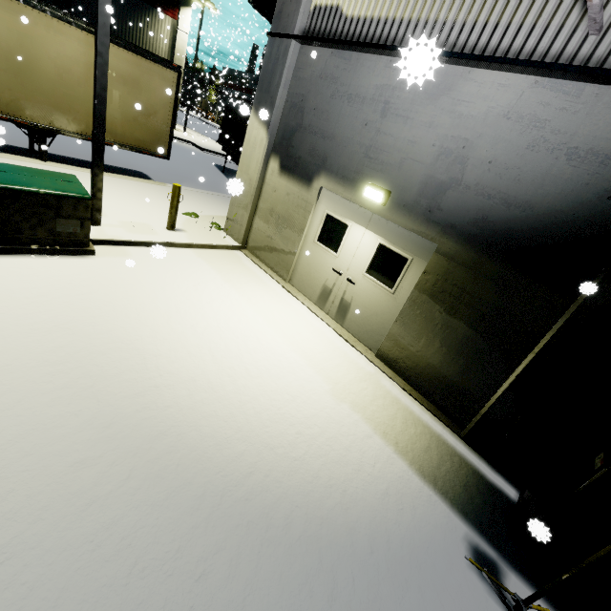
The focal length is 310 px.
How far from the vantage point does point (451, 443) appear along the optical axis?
4879 mm

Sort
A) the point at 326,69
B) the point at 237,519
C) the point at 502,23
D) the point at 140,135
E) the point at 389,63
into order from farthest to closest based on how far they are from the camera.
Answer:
the point at 140,135 → the point at 326,69 → the point at 389,63 → the point at 502,23 → the point at 237,519

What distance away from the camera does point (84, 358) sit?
12.6ft

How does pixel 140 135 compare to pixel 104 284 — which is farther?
pixel 140 135

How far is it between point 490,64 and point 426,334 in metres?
4.12

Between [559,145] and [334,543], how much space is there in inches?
216

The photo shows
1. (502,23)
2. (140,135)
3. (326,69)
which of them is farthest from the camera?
(140,135)

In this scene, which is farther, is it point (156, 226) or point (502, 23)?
point (156, 226)

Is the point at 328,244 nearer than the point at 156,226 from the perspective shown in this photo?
Yes

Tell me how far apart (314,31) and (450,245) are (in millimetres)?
5521

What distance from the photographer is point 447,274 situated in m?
5.15

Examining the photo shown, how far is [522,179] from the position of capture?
14.2 feet

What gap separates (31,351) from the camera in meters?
3.68

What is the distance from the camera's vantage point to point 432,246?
5352 mm

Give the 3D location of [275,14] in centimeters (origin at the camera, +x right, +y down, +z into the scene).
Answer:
(-69, -663, 696)

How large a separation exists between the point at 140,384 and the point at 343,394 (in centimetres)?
295

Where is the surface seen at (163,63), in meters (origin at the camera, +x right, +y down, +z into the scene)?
(-4.34, -7.41, 9.36)

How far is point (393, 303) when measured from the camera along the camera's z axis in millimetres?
5973

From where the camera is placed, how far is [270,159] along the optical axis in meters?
7.86

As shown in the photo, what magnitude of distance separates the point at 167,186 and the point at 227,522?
1157 centimetres

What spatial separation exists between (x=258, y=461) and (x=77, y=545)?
5.44ft

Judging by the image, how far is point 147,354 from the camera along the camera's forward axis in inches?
168

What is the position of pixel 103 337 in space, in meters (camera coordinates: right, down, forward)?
(-2.82, 0.45, 4.27)
